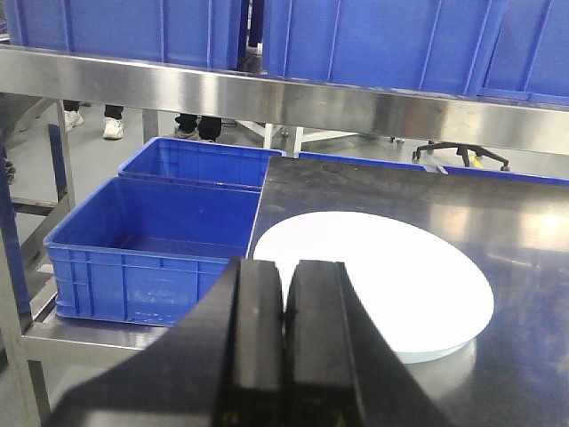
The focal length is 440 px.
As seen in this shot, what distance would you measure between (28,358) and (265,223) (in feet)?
2.168

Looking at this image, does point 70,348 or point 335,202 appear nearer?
point 335,202

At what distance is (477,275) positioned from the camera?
34.1 centimetres

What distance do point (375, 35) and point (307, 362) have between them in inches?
22.56

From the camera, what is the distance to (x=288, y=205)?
492 mm

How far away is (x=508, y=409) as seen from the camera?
262mm

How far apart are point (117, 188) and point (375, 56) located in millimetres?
775

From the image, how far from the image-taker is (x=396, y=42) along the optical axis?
0.586m

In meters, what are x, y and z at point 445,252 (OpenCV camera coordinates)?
(0.144, 0.051, 0.376)

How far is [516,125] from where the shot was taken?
609mm

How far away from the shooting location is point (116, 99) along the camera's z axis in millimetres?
604

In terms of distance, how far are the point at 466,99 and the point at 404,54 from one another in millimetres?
102

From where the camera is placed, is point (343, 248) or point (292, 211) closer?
point (343, 248)

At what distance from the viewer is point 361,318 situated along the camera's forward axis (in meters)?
0.091

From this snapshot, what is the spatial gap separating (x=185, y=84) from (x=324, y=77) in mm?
189

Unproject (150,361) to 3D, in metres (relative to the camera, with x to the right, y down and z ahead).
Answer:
(-0.020, 0.027, 0.071)

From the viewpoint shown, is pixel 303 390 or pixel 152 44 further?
pixel 152 44

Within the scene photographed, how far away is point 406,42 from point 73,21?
1.458ft

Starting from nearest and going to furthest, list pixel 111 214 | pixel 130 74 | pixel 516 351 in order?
pixel 516 351
pixel 130 74
pixel 111 214

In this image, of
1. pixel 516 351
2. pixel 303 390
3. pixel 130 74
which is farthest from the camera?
pixel 130 74

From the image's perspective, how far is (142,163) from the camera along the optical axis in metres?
1.213

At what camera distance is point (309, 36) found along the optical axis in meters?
0.588

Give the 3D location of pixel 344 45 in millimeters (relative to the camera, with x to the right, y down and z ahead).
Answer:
(93, -195, 591)
